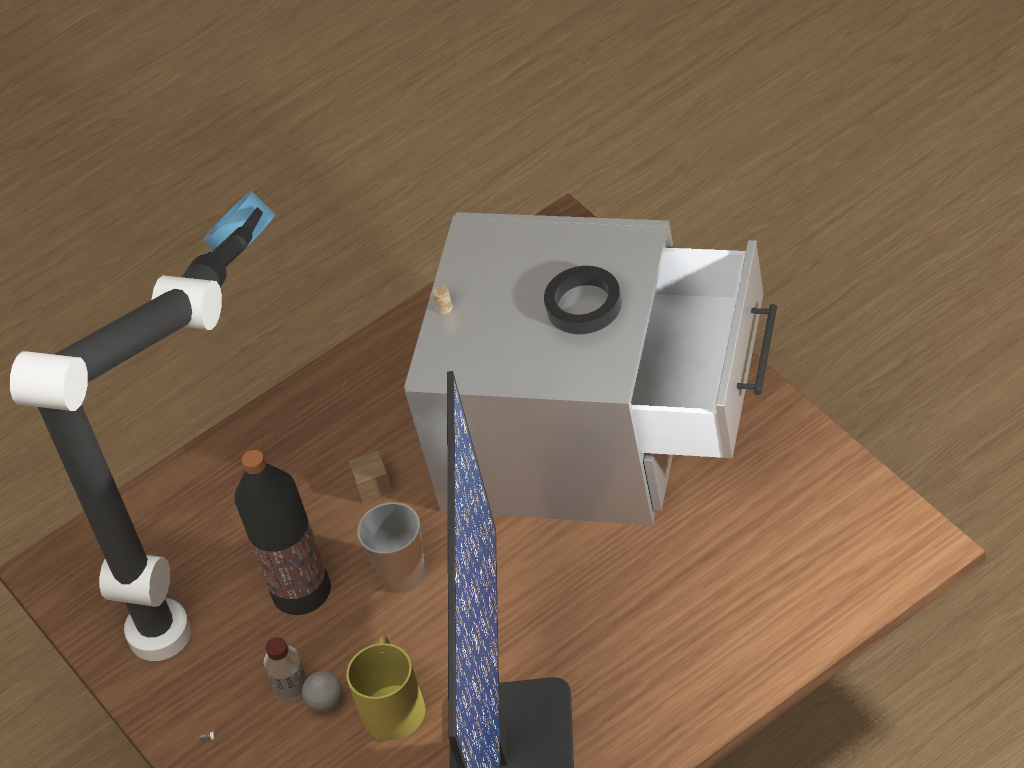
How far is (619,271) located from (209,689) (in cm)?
83.3

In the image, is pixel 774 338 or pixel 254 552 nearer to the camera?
pixel 254 552

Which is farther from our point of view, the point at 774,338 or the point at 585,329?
the point at 774,338

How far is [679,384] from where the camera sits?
3.974 m

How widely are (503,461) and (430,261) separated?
1.620 meters

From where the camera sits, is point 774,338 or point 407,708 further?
point 774,338

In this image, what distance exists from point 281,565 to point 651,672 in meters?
0.542

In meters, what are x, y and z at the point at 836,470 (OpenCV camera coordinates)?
(0.470, 0.125, 4.017)

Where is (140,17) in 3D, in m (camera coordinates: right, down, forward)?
(-0.823, -0.811, 6.144)

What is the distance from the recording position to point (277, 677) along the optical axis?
3856 millimetres

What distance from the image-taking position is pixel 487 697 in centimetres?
357.6

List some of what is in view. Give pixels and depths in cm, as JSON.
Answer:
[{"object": "cylinder", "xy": [442, 299], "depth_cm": 393.0}, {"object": "mug", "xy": [386, 691], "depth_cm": 388.9}]

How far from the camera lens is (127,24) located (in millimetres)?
6136

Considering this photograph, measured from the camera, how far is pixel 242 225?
158.81 inches

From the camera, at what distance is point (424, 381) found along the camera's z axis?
152.77 inches

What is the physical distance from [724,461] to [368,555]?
544 mm

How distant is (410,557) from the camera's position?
393.5 centimetres

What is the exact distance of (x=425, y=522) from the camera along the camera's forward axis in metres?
4.076
